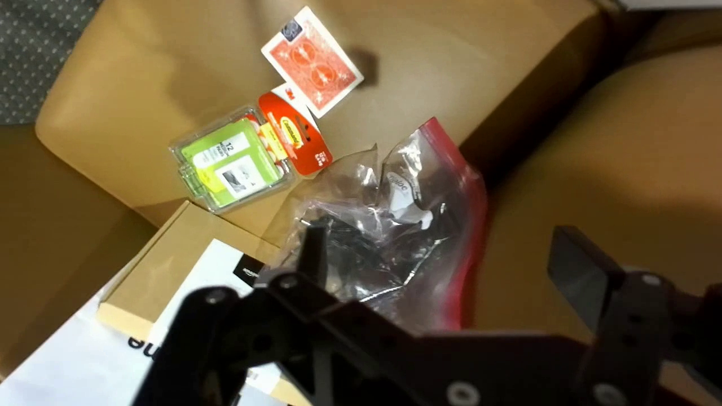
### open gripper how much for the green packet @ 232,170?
~11.4 cm.

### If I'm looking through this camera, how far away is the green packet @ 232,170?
~48.5 cm.

